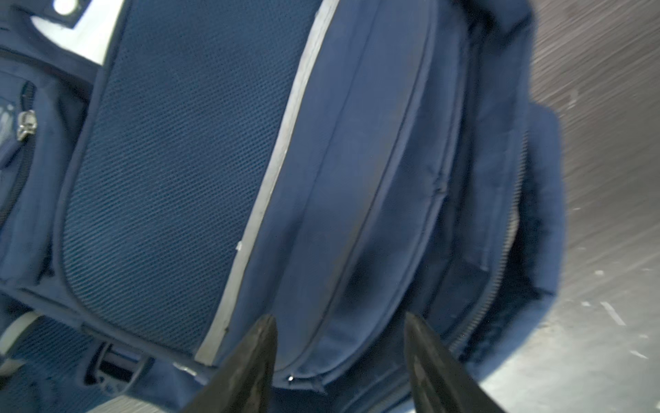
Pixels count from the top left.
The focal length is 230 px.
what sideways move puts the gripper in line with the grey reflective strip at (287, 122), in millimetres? 23 mm left
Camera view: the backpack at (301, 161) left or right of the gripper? Left
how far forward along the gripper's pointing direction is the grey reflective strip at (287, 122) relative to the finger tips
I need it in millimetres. Approximately 50 mm
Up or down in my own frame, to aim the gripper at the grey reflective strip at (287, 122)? Up
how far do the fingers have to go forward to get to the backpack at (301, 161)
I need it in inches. Approximately 1.6 in
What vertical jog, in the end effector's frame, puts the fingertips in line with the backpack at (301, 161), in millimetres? 54 mm up
